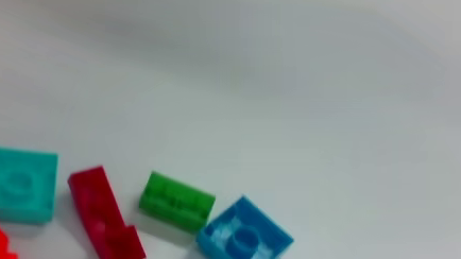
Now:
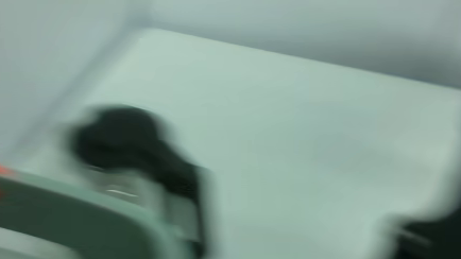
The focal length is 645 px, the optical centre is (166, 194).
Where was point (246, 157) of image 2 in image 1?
out of view
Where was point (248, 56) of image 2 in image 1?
out of view
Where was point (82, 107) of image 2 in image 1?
out of view
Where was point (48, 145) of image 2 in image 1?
out of view
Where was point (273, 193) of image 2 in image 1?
out of view
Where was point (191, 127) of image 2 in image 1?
out of view
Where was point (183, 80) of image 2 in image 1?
out of view
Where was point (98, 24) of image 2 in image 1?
out of view
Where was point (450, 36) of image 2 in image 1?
out of view
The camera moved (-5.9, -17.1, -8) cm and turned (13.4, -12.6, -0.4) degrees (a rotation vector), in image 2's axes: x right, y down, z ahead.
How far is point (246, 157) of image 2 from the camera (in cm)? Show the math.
In image 1: out of view, so can't triangulate
Depth by eye ≈ 66.6 cm
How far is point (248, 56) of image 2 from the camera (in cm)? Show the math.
In image 1: out of view, so can't triangulate
Depth by eye ≈ 81.6 cm
